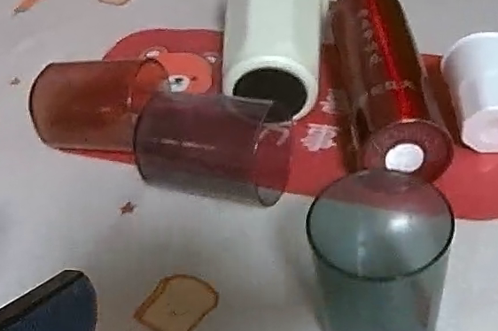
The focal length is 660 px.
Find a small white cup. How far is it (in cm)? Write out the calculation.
Location: (487, 90)
Opposite edges: (482, 32), (490, 153)
Apparent size = √((490 − 482)² + (153 − 32)²) = 121 px
Real size ≈ 8.7 cm
Depth = focal length × real size / apparent size = 660 × 8.7 / 121 = 47.5 cm
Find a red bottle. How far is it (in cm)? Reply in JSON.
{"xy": [388, 90], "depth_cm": 42.9}
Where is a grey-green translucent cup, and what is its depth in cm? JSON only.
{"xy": [381, 276], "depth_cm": 29.0}
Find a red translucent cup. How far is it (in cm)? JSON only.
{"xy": [84, 103], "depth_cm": 45.7}
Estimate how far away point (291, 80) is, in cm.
46.8
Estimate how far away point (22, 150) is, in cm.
50.3
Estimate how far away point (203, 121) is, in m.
0.416
